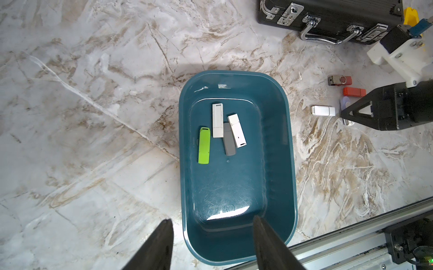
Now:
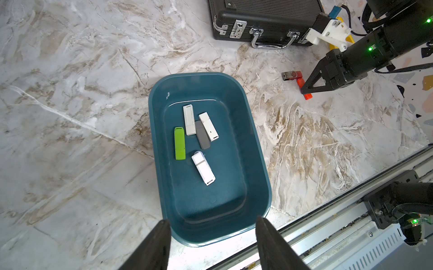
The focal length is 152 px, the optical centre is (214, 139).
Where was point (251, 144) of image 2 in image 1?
[282, 161]
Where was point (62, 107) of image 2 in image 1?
[84, 88]
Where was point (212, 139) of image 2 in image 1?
[238, 145]
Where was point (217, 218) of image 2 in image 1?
[233, 228]
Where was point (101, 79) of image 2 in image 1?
[126, 59]
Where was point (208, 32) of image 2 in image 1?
[251, 12]
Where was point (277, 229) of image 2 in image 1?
[290, 246]
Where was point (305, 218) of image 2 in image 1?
[318, 238]
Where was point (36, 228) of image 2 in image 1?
[57, 212]
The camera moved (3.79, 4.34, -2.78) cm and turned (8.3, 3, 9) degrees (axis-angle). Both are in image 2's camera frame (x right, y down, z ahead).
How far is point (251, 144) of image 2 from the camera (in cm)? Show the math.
In image 1: (282, 161)
Lens distortion: small
Corrected for the turn = (282, 161) rotated by (-8.3, -3, -9) degrees = (279, 173)
Shift in y = 173 − 144 = 29 px
Pixels from centre = 173 − 139 = 34 px
Depth = (focal length × move down − pixels from centre × move ahead) / shift = (152 × 4.34 − 34 × (-2.78)) / 29 = (659.68 − (-94.52)) / 29 = 754.2 / 29 = 26.0 cm
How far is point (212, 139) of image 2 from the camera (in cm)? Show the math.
In image 1: (238, 145)
Lens distortion: small
Corrected for the turn = (238, 145) rotated by (-8.3, -3, -9) degrees = (233, 164)
Shift in y = 164 − 139 = 25 px
Pixels from centre = 164 − 139 = 25 px
Depth = (focal length × move down − pixels from centre × move ahead) / shift = (152 × 4.34 − 25 × (-2.78)) / 25 = (659.68 − (-69.5)) / 25 = 729.18 / 25 = 29.2 cm
